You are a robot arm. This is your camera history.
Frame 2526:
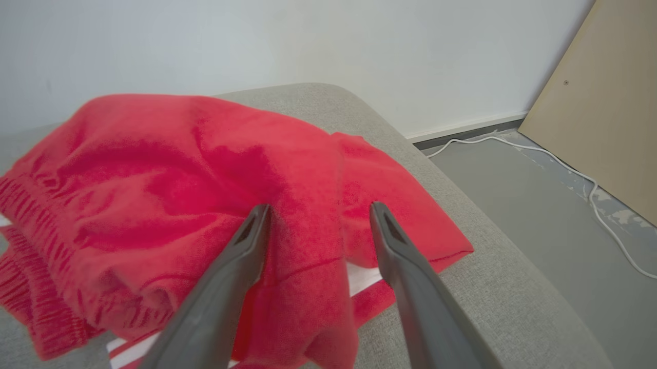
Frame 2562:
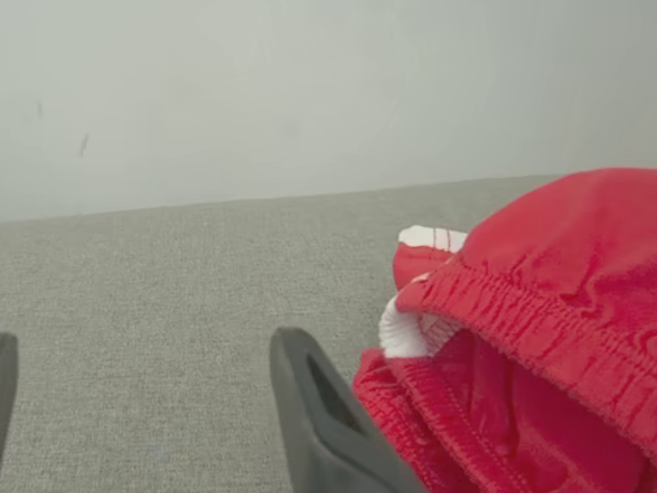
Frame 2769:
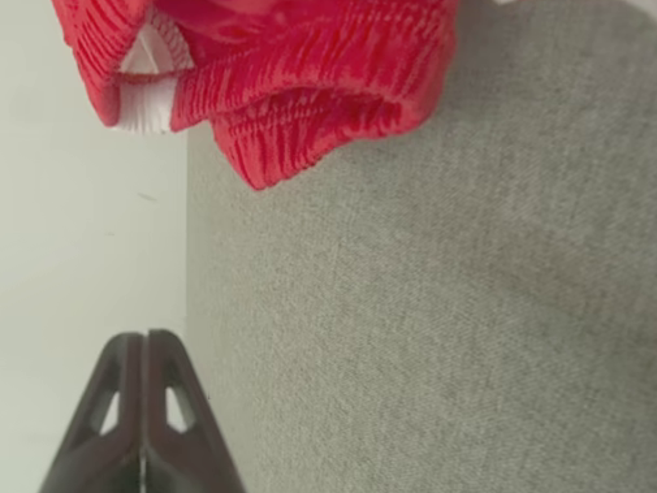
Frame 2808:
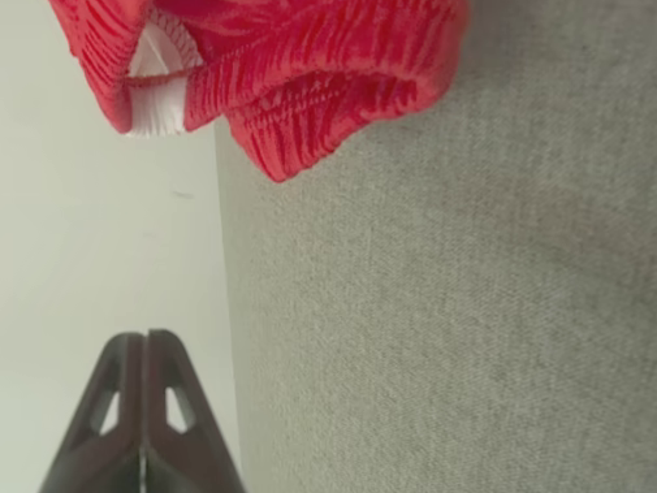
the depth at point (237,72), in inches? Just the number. 4.7
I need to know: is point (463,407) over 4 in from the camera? Yes
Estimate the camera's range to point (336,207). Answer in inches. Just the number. 9.0
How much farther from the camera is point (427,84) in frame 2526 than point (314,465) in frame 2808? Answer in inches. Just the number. 15.7
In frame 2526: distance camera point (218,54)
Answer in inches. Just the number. 17.9
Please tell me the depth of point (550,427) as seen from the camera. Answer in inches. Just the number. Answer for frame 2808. 6.0
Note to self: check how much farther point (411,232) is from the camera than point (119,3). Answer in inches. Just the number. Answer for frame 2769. 2.8
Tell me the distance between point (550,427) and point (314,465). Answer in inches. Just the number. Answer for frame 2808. 6.3
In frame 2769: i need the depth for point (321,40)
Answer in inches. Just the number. 4.4
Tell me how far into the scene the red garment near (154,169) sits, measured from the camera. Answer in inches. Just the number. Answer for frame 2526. 4.9
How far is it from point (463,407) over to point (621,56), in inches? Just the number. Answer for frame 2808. 3.8
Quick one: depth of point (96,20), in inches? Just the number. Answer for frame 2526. 14.0
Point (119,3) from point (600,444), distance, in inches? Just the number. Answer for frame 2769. 4.7
